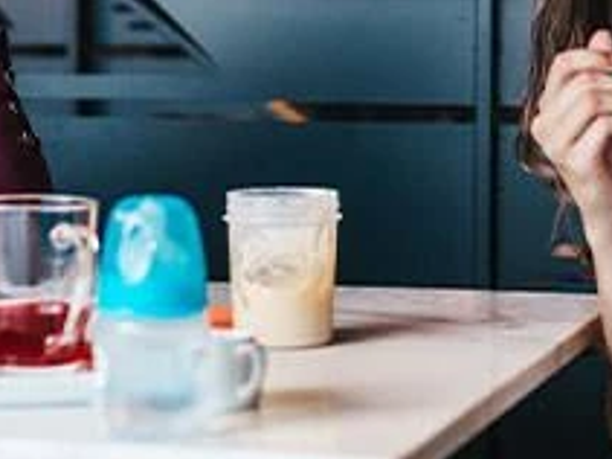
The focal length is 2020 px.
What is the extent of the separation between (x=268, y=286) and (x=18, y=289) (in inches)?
10.5

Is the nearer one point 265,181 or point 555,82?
point 555,82

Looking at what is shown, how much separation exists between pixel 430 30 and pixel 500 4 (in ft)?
0.38

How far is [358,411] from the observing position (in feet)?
4.53

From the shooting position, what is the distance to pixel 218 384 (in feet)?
4.30

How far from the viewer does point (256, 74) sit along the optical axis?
3093 millimetres

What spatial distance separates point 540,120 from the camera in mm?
1707

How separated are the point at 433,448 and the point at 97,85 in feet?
6.48

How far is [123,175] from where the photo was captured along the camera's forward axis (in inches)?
125

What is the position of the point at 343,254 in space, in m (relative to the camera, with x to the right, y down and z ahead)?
(0.06, 0.04, 3.06)

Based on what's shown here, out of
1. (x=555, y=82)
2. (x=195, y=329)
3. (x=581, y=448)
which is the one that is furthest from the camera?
(x=581, y=448)

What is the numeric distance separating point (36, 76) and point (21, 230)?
1.78m

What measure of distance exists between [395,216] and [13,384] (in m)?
1.63

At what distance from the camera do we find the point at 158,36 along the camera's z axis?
10.4 feet

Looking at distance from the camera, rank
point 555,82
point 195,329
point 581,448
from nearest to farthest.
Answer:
point 195,329 → point 555,82 → point 581,448

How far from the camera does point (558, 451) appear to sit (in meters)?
2.89

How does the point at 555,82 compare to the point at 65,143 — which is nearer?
the point at 555,82

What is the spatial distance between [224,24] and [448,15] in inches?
14.3

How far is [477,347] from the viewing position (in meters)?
1.67

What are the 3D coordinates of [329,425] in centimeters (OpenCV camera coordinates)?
(2, 13, 133)

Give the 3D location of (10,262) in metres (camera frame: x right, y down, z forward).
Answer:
(-0.21, 0.02, 1.46)

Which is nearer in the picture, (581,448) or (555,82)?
(555,82)

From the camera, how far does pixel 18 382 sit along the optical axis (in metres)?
1.41
